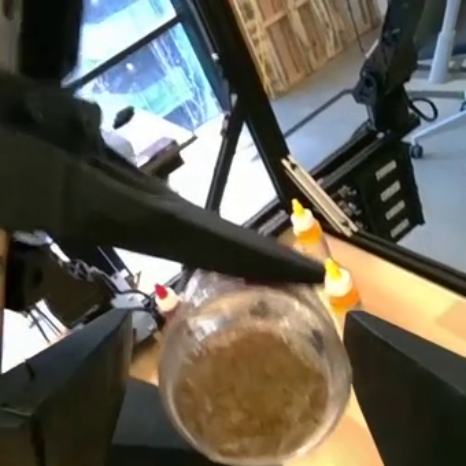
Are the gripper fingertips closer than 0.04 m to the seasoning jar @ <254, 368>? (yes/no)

yes

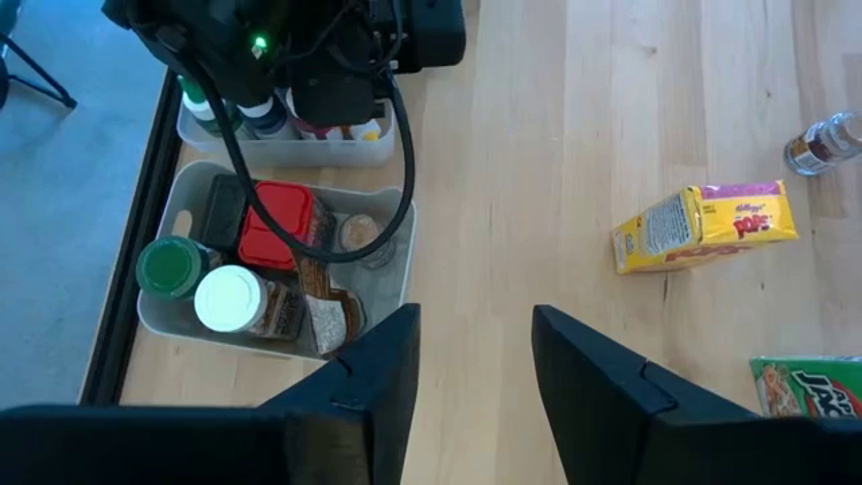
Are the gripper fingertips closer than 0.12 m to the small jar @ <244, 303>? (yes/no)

no

